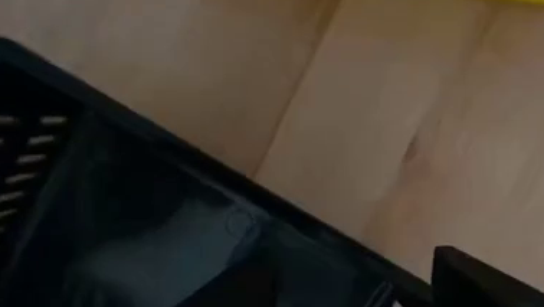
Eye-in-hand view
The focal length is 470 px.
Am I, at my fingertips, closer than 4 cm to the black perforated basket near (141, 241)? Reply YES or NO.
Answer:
NO
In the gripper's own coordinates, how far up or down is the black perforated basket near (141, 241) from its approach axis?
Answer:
2.1 cm down
